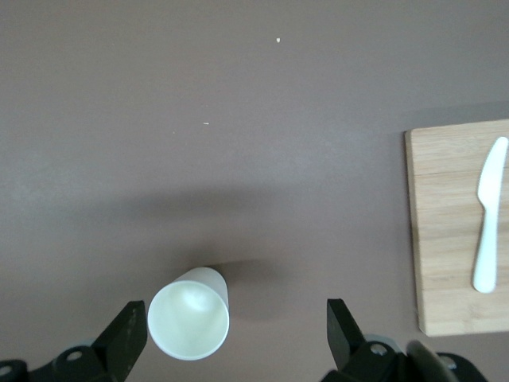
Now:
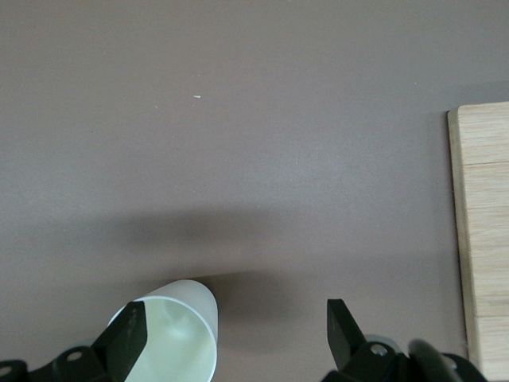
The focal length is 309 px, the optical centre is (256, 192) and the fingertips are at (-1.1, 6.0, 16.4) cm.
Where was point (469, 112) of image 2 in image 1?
[420, 134]
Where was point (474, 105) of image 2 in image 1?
[423, 128]
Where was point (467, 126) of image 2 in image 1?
[418, 144]
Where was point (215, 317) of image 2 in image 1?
[225, 293]
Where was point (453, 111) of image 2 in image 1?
[408, 133]
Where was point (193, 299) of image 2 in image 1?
[208, 280]
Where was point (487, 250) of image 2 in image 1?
[431, 240]
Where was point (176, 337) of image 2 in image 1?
[197, 309]
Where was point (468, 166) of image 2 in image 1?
[419, 176]
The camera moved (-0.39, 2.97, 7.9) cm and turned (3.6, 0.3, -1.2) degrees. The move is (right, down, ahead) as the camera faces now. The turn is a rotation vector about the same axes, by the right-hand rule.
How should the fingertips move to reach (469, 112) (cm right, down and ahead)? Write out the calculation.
Same point in image 1: (420, 134)
Lens distortion: small
Without the rotation = (420, 134) rotated by (-3.6, -0.3, 1.2) degrees = (417, 157)
Shift in x = 417 - 469 = -52 px
Pixels from centre = 417 - 256 = 161 px
Depth = (focal length × move right - pixels from centre × move ahead) / shift = (309 × (-0.39) - 161 × 7.9) / (-52) = (-120.51 - 1271.9) / (-52) = -1392.41 / (-52) = 26.8 cm
Right of the camera ≈ 18.8 cm
Down from the camera ≈ -7.0 cm
From the fingertips = (right, down, depth) - fingertips = (18.8, -7.0, 26.8) - (-1.1, 6.0, 16.4) = (19.9, -13.0, 10.4) cm
Between the fingers? no
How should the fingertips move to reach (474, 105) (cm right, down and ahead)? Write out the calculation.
Same point in image 1: (423, 128)
Lens distortion: small
Without the rotation = (423, 128) rotated by (-3.6, -0.3, 1.2) degrees = (420, 152)
Shift in x = 420 - 474 = -54 px
Pixels from centre = 420 - 256 = 164 px
Depth = (focal length × move right - pixels from centre × move ahead) / shift = (309 × (-0.39) - 164 × 7.9) / (-54) = (-120.51 - 1295.6) / (-54) = -1416.11 / (-54) = 26.2 cm
Right of the camera ≈ 18.7 cm
Down from the camera ≈ -7.5 cm
From the fingertips = (right, down, depth) - fingertips = (18.7, -7.5, 26.2) - (-1.1, 6.0, 16.4) = (19.8, -13.5, 9.8) cm
Between the fingers? no
